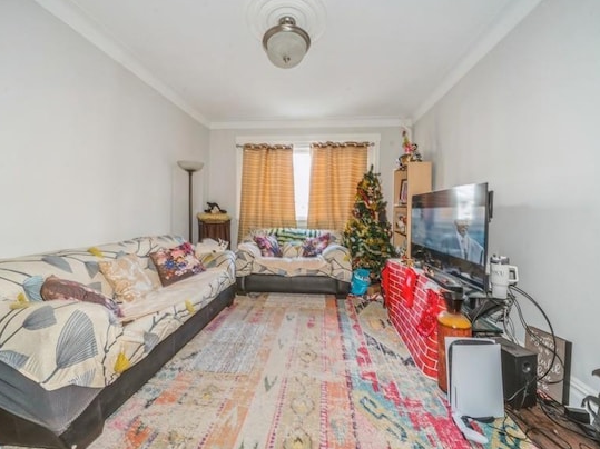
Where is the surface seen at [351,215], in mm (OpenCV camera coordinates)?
(789, -144, 4504)

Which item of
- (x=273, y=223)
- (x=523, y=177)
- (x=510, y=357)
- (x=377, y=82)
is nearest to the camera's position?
(x=510, y=357)

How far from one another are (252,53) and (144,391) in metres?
2.75

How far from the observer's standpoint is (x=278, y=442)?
1289 millimetres

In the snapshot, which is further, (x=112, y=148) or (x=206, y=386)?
(x=112, y=148)

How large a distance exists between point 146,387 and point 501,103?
3070 mm

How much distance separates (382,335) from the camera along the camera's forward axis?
2.49 m

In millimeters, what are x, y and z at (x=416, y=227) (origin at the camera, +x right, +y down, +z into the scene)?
(1193, 31, 2986)

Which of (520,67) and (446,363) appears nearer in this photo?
(446,363)

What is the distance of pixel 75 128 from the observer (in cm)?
212

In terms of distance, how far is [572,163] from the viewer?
1.56m

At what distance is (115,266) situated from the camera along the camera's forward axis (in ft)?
6.80

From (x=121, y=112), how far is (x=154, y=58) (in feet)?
1.99

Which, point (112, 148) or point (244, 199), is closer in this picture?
point (112, 148)

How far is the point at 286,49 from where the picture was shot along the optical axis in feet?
6.85

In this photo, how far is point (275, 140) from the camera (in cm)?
462

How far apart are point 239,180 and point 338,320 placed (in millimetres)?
2902

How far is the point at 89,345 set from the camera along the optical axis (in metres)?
1.13

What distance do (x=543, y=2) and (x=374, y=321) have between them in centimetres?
260

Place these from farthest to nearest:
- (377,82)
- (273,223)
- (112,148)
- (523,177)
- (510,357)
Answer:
(273,223), (377,82), (112,148), (523,177), (510,357)

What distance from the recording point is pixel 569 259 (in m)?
1.57

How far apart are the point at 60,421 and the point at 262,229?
338cm

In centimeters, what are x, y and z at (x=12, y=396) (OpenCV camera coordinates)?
(-112, 67, 108)
